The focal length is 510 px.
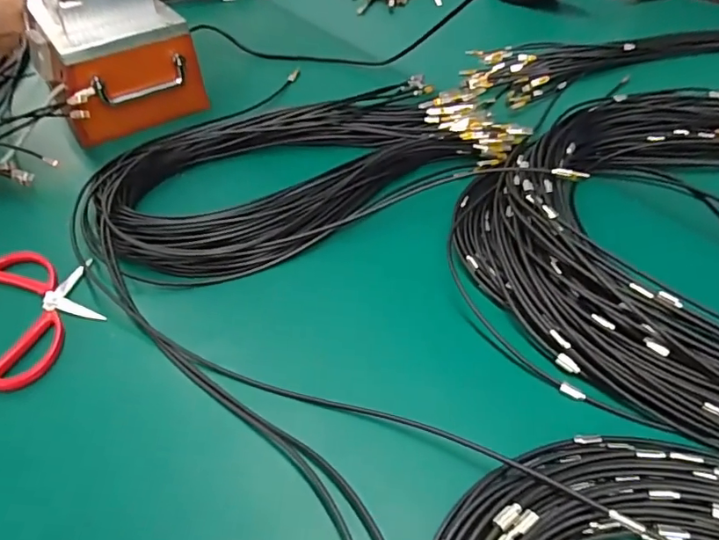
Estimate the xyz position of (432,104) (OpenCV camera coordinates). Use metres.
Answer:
(0.091, -0.208, 0.635)

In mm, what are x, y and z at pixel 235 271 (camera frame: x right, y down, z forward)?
(-115, 1, 468)

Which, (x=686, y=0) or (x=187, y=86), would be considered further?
(x=686, y=0)

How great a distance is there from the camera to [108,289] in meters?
0.467

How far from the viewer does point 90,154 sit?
25.64 inches

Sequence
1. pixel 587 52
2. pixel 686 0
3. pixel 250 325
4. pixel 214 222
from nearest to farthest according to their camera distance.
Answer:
pixel 250 325, pixel 214 222, pixel 587 52, pixel 686 0

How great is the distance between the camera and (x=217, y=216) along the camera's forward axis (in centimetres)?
51.9

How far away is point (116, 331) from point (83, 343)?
2.7cm

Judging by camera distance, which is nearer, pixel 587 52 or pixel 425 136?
pixel 425 136

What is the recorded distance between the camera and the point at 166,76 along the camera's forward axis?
2.140 feet

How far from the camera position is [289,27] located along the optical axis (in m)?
0.857

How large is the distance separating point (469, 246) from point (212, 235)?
0.806 feet

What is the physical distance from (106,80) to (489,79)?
0.503 meters

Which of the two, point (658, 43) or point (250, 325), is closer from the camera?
point (250, 325)

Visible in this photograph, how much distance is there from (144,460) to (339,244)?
26.8 centimetres

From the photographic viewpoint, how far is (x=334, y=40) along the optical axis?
84.6 cm

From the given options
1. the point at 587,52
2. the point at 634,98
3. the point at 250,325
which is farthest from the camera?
the point at 587,52

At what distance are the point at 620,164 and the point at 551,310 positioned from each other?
277mm

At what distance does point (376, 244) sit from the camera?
520mm

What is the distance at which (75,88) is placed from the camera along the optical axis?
610mm

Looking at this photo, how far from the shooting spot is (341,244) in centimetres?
51.1

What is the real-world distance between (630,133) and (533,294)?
29.2cm

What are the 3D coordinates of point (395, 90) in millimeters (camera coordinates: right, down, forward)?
(48, -240, 678)
